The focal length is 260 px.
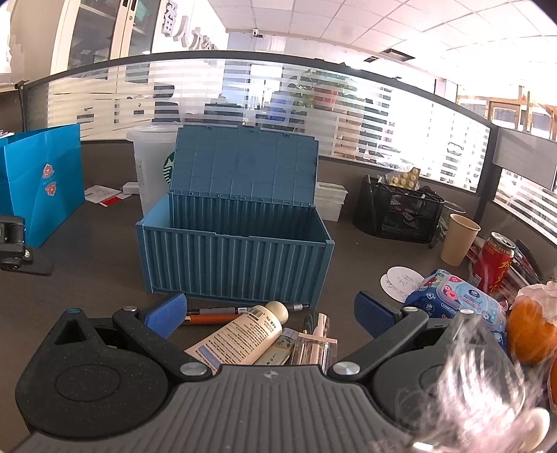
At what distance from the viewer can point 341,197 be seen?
0.560 metres

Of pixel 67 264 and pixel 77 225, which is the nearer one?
pixel 67 264

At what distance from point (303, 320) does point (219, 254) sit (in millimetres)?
125

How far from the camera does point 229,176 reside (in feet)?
1.187

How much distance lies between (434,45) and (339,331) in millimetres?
4678

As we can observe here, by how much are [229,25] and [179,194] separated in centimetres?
469.8

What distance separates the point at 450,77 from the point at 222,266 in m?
5.854

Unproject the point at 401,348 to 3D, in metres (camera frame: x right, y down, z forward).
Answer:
(0.040, 0.035, 0.065)

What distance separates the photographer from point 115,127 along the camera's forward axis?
555 mm

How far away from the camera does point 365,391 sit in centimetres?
4.7

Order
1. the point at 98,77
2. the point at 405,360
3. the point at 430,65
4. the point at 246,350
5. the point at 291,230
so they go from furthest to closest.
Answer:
the point at 430,65
the point at 98,77
the point at 291,230
the point at 246,350
the point at 405,360

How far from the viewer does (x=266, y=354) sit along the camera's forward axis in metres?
0.234

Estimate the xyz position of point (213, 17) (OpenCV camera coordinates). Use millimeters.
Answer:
(-831, -3221, 2879)

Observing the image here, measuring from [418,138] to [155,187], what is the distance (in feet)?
1.965

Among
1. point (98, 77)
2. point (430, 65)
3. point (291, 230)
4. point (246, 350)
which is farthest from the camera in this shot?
point (430, 65)

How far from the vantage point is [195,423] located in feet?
0.125

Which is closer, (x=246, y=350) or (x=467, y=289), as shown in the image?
(x=246, y=350)

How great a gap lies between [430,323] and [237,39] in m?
5.152

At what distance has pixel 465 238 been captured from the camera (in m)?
0.414

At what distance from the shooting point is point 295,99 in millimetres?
523

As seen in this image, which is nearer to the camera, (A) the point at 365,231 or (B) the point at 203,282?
(B) the point at 203,282

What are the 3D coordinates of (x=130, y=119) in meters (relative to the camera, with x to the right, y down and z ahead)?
(-0.347, -0.281, 0.548)

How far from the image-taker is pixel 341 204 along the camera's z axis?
56.5 cm
